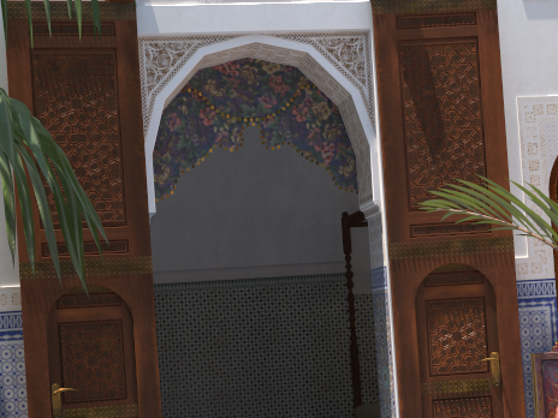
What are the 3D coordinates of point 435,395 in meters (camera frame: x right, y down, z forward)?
(0.71, 0.85, 4.76)

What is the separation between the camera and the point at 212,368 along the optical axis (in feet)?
24.4

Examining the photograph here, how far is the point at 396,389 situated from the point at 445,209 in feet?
2.87

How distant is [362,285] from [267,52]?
285cm

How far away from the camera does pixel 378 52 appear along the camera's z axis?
4.91 m

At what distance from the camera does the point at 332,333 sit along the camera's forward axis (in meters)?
7.61

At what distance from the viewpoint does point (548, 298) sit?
5.00 m

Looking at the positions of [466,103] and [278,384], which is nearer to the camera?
[466,103]

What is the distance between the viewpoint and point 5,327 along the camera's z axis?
4.54 meters

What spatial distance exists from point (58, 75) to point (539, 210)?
2.30m

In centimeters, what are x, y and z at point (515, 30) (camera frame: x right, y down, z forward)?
(111, -83, 513)

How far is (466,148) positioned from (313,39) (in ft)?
2.83

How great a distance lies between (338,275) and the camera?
767 centimetres

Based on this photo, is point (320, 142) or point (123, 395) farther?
point (320, 142)

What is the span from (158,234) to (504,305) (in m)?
3.26

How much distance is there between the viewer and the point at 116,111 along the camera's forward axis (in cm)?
466

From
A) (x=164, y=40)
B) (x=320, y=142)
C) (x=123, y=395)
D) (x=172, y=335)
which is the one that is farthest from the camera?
(x=172, y=335)

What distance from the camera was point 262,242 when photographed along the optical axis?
24.9 feet

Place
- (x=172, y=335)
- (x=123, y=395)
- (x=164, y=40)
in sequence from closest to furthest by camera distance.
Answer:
(x=123, y=395) < (x=164, y=40) < (x=172, y=335)

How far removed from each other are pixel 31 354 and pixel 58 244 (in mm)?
489

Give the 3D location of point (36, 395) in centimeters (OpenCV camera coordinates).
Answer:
(-103, 80, 441)

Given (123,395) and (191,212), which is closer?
(123,395)

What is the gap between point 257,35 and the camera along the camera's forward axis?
4.91 m
